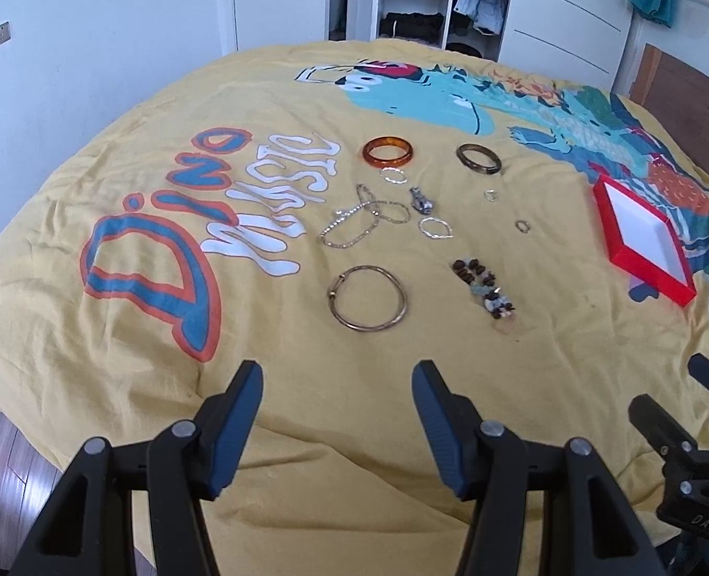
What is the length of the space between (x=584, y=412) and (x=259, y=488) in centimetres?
27.9

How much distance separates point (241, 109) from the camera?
0.520 meters

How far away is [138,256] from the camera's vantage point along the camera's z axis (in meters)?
0.284

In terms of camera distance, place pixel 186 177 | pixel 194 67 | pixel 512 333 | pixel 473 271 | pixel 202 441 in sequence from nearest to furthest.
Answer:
pixel 202 441 < pixel 512 333 < pixel 473 271 < pixel 186 177 < pixel 194 67

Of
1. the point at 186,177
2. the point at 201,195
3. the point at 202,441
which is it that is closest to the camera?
the point at 202,441

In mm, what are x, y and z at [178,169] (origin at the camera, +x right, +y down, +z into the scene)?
(-254, -172, 392)

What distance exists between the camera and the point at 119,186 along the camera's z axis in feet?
1.222

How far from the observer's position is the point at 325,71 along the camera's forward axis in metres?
0.715

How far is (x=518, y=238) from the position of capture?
1.182 ft

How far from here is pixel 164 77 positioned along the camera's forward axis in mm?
1343

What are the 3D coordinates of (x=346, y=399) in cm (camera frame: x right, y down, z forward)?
(-0.5, 8.2, 22.5)

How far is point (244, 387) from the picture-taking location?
9.4cm

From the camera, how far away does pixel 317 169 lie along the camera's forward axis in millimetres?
407

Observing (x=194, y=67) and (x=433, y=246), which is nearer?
(x=433, y=246)

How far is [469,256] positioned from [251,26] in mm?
2325

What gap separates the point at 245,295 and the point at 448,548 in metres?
0.255

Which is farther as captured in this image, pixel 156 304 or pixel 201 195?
pixel 201 195

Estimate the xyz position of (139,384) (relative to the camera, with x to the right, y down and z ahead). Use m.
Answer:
(-0.158, 0.073, 0.191)

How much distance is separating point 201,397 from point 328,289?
0.472 ft

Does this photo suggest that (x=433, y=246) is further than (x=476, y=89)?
No

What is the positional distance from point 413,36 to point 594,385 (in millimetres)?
1806

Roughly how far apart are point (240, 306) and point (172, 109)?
0.599 m

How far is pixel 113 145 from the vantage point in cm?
45.9
